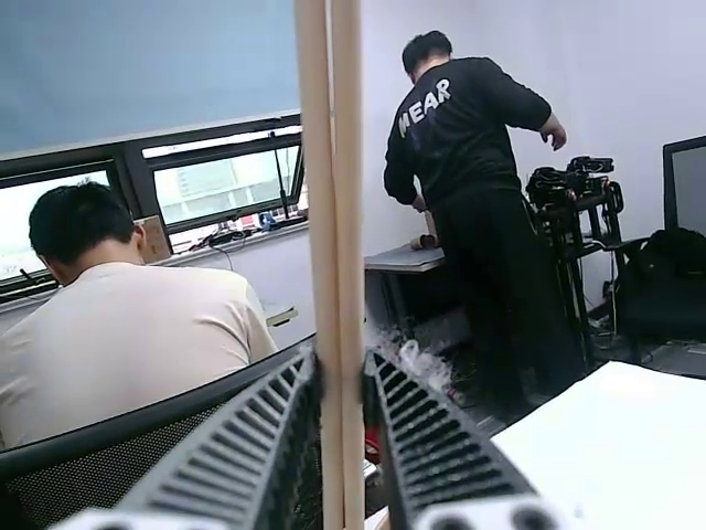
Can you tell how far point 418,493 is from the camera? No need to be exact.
About 8 cm
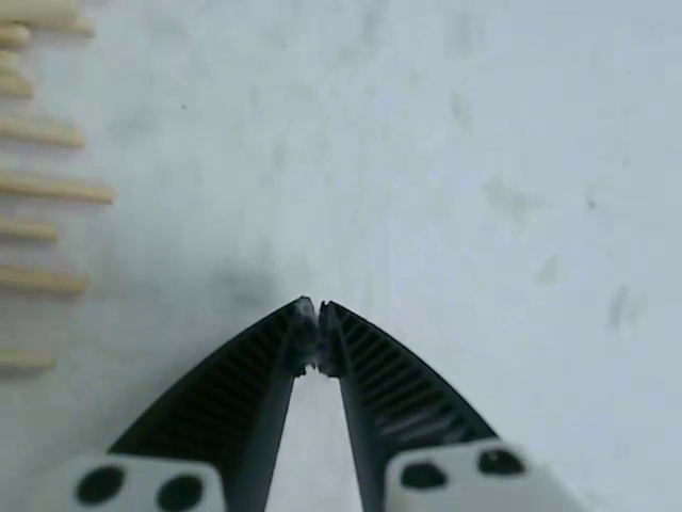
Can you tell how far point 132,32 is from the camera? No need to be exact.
About 13 cm
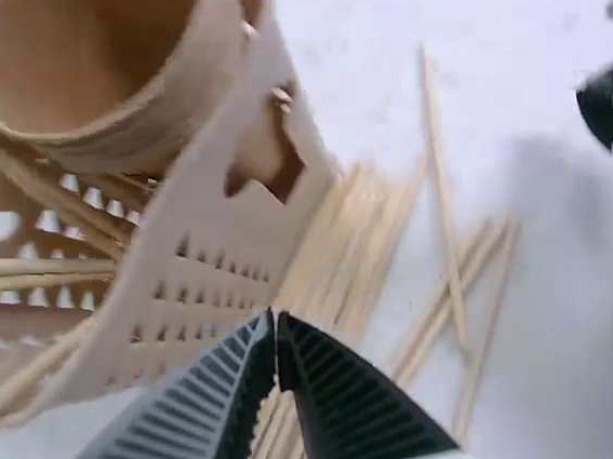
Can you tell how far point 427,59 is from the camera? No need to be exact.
About 29 cm
